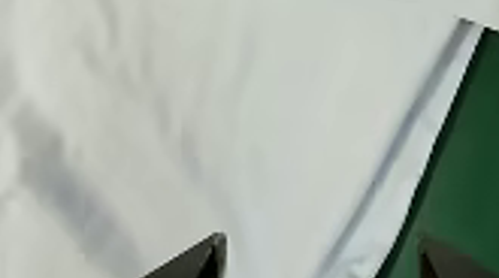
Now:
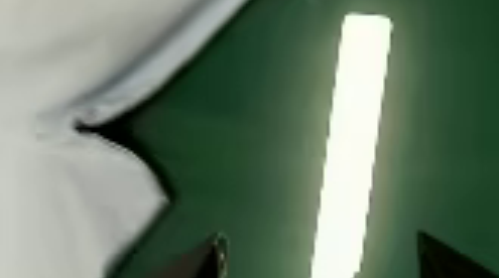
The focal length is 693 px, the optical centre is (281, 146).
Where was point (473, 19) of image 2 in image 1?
[491, 176]
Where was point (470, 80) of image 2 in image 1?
[484, 231]
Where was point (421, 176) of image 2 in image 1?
out of view
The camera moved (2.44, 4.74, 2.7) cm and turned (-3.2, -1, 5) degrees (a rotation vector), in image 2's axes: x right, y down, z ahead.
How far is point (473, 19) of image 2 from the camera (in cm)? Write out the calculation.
Match in image 1: (491, 176)
Lens distortion: small
Without the rotation = (491, 176) rotated by (3.2, 1, -5) degrees = (504, 118)
Parallax in y = 118 - 19 = 99 px
Pixels from centre = 118 - 146 = -28 px
Depth = (focal length × move down - pixels from centre × move ahead) / parallax = (693 × 4.74 - (-28) × 2.7) / 99 = (3284.82 - (-75.6)) / 99 = 3360.42 / 99 = 33.9 cm
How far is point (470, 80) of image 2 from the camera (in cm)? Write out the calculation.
Match in image 1: (484, 231)
Lens distortion: small
Without the rotation = (484, 231) rotated by (3.2, 1, -5) degrees = (501, 174)
Parallax in y = 174 - 80 = 94 px
Pixels from centre = 174 - 146 = 28 px
Depth = (focal length × move down - pixels from centre × move ahead) / parallax = (693 × 4.74 - 28 × 2.7) / 94 = (3284.82 - 75.6) / 94 = 3209.22 / 94 = 34.1 cm
